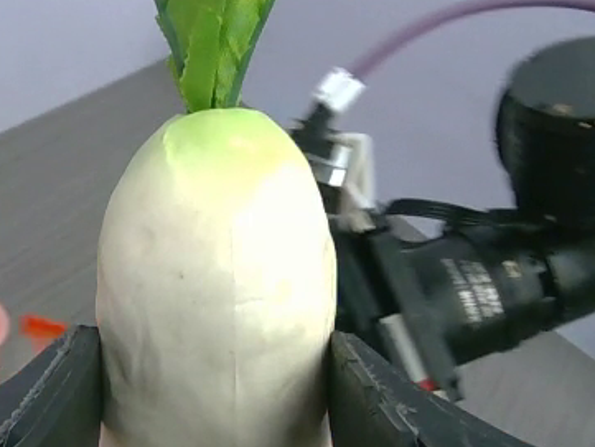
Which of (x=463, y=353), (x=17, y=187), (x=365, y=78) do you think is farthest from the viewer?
(x=365, y=78)

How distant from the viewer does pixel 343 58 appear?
83.2 centimetres

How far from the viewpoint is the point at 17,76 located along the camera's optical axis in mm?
675

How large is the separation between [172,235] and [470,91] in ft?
2.27

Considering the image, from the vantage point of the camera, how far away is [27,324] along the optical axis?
1.826ft

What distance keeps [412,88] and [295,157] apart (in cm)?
68.7

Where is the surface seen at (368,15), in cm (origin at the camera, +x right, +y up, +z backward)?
(8.1, 24.3, -79.0)

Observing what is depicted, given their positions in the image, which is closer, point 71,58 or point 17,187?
point 17,187

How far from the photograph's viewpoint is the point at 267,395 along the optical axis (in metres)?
0.13

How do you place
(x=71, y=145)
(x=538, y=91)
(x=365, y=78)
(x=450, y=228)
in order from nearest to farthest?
(x=538, y=91), (x=450, y=228), (x=71, y=145), (x=365, y=78)

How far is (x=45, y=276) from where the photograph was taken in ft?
1.96

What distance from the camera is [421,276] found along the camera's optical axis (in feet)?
0.91

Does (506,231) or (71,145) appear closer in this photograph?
(506,231)

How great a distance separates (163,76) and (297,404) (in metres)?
0.80

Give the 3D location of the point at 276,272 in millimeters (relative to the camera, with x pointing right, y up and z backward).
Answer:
(-4, -10, -128)

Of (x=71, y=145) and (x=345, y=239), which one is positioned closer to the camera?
(x=345, y=239)

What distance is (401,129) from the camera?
0.83m

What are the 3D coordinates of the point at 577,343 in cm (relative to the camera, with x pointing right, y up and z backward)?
(33.2, -14.5, -79.8)

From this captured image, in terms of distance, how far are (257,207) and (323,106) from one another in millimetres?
190

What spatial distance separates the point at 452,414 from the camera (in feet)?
0.32

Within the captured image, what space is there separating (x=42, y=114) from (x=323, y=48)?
358mm

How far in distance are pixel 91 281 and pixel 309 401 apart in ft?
1.70

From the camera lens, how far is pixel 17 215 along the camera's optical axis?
0.64m
